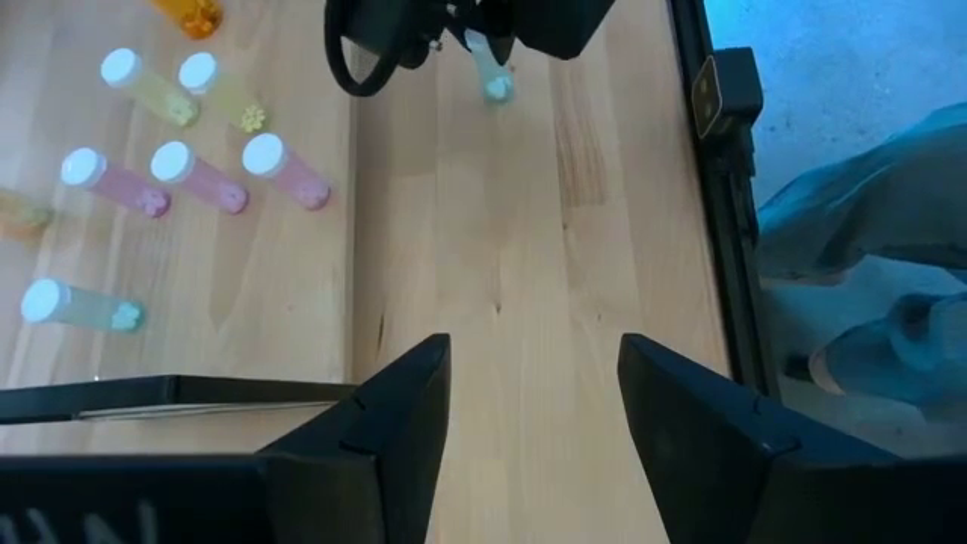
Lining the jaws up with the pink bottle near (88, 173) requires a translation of 26.9 centimetres to the left and 1.2 centimetres up.
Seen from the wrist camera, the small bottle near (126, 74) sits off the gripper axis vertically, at 7.2 centimetres up.
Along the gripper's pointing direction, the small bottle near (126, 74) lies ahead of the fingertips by 25.9 centimetres.
